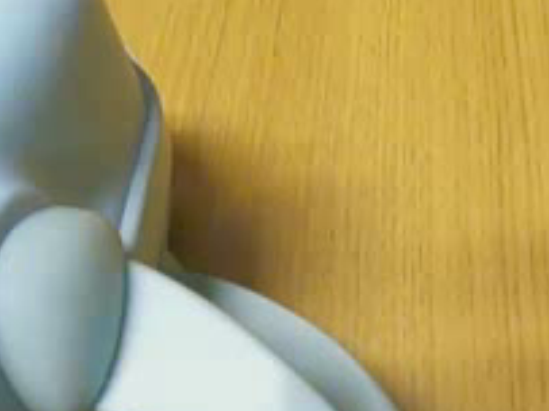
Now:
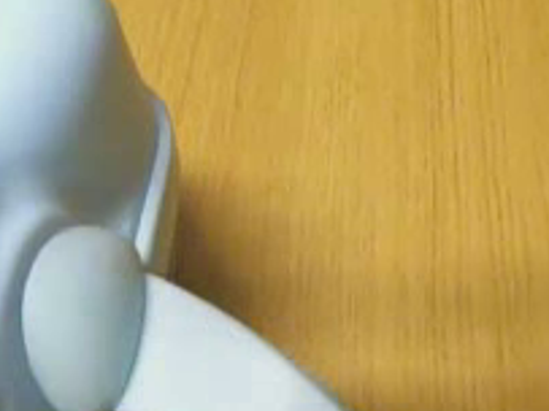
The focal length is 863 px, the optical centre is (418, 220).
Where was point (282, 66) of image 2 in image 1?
[324, 17]
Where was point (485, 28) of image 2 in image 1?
out of view
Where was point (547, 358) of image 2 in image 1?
out of view
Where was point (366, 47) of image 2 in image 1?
out of view
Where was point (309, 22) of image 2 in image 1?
out of view
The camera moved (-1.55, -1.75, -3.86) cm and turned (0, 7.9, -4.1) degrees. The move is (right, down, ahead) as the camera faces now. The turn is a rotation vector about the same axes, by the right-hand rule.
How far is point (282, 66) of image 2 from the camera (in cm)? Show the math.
In image 1: (324, 17)
Lens distortion: too large to triangulate
Estimated depth ~ 33.4 cm
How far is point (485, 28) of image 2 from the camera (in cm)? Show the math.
In image 1: out of view, so can't triangulate
Estimated depth ~ 36.2 cm
